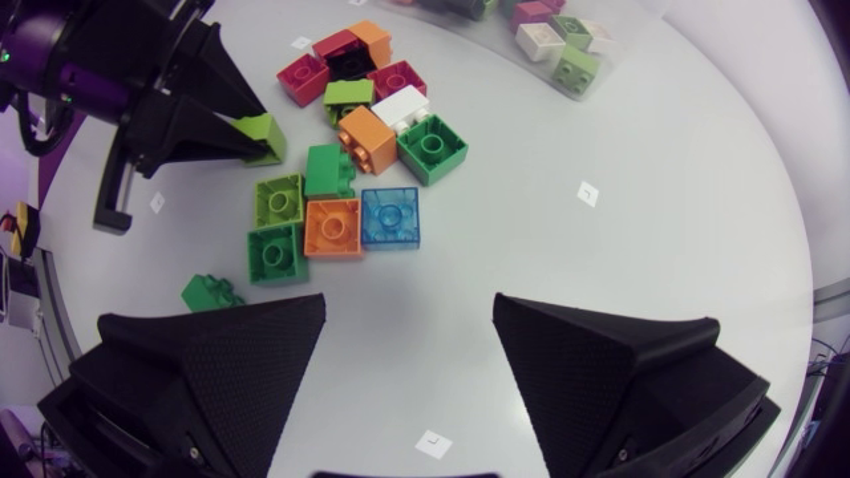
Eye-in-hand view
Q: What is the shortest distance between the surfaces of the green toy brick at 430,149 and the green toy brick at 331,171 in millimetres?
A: 28
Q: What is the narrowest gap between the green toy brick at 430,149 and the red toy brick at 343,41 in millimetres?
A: 84
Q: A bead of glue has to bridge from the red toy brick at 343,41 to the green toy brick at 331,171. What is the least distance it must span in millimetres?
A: 79
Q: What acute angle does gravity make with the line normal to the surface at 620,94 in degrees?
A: 0
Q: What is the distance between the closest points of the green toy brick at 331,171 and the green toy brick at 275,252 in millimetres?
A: 16
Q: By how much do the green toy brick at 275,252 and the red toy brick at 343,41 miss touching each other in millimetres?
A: 125
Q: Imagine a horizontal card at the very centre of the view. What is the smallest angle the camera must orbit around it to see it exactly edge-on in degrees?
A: 76
